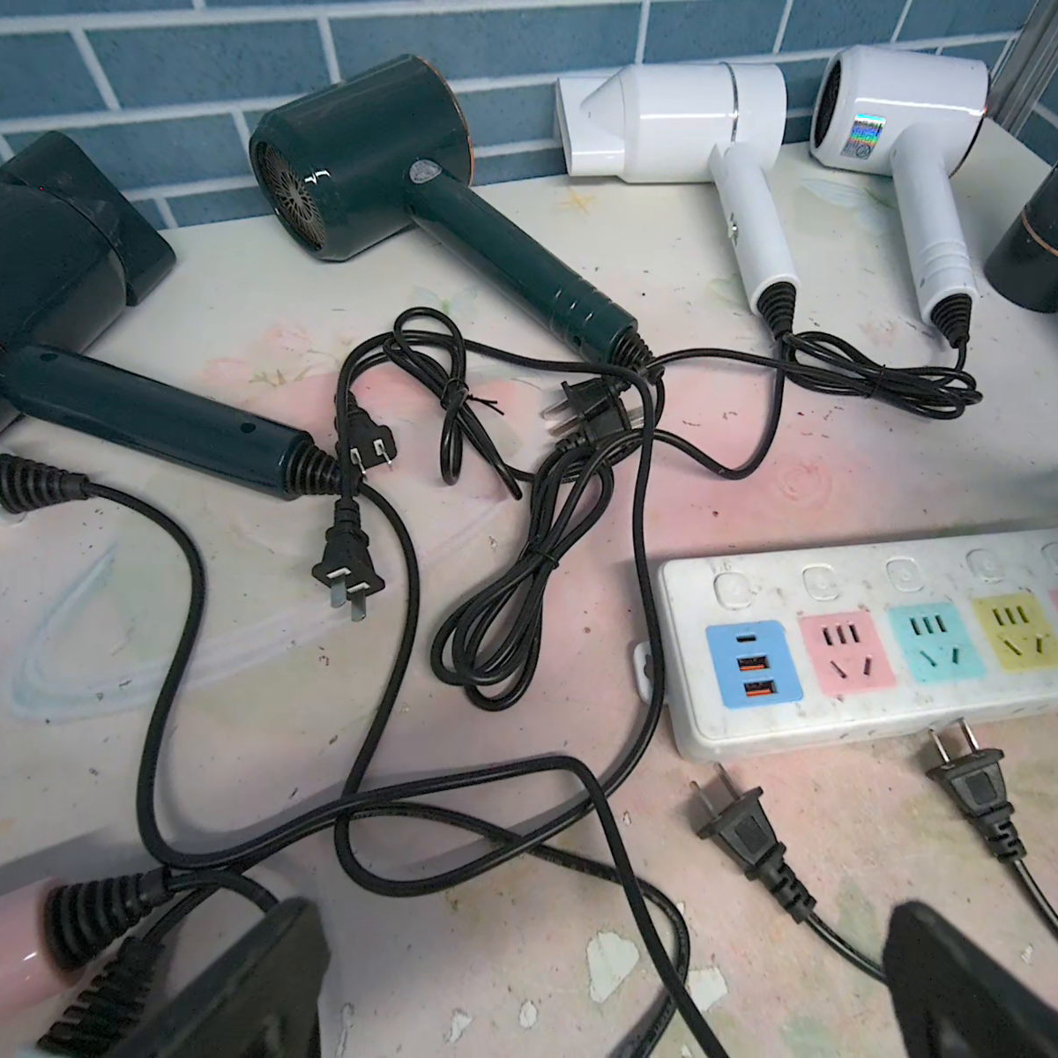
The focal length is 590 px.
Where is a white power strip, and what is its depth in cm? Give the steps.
Location: (864, 641)
Edges: (952, 537), (974, 719)
Apparent size = √((974 − 952)² + (719 − 537)²) = 183 px
Real size ≈ 7.8 cm
Depth = focal length × real size / apparent size = 590 × 7.8 / 183 = 25.1 cm
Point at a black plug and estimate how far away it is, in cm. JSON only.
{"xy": [970, 777], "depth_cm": 24.1}
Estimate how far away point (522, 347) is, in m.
0.35
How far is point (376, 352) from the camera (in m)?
0.33
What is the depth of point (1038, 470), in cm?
34.9
